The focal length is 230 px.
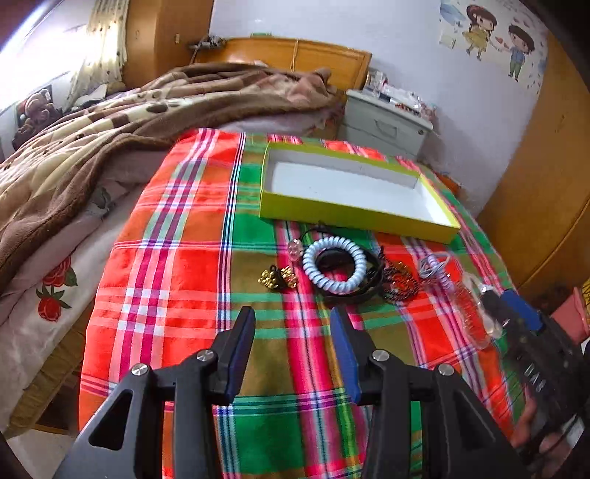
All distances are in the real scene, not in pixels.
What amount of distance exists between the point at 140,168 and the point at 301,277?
16.33 inches

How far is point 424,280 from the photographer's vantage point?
0.716 ft

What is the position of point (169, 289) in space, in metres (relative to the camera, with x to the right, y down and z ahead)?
(-0.100, 0.030, 0.165)

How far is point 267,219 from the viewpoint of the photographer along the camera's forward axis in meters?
0.244

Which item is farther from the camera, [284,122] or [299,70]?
[299,70]

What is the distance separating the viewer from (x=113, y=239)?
0.324 metres

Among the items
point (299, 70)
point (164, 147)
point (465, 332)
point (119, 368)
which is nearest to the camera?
point (119, 368)

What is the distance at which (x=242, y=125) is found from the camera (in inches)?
20.42

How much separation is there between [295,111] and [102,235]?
641 mm

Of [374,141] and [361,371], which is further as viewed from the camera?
[374,141]

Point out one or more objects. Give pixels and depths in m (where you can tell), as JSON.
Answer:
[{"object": "dark beaded bracelet", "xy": [400, 282]}, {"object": "pale blue coil band", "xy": [335, 264]}, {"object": "plaid cloth", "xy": [177, 265], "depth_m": 0.181}, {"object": "yellow-green box", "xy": [354, 216], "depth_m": 0.239}, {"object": "black ring", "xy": [363, 291]}]

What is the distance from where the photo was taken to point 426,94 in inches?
35.88

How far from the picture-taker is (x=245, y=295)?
0.178 meters

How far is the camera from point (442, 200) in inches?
11.67

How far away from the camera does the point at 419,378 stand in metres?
0.066

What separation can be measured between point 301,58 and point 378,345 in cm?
156.6

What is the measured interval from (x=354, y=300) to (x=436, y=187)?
15.52 inches

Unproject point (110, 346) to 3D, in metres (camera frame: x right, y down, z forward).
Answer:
(-0.138, 0.071, 0.120)
